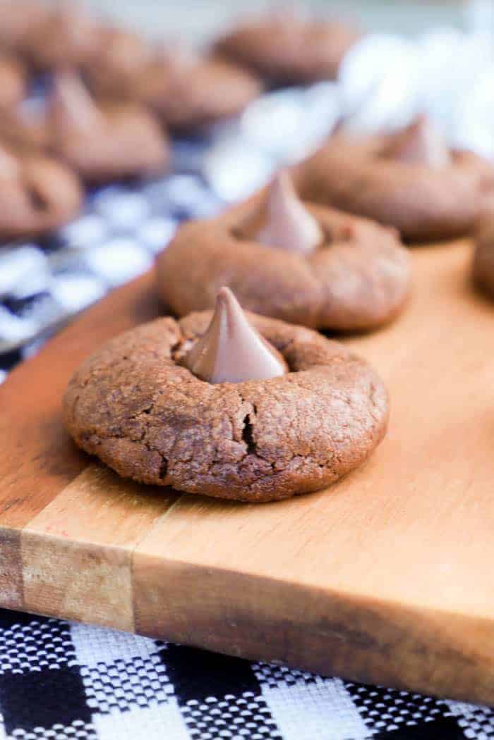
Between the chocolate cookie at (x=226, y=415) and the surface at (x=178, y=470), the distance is 15 mm.
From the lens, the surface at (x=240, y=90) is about 558 mm away.
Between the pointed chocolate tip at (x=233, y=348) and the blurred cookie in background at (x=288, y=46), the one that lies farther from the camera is the blurred cookie in background.
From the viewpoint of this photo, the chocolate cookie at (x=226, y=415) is 286 mm away.
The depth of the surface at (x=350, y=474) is 298 mm.
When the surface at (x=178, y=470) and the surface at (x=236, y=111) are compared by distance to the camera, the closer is the surface at (x=178, y=470).
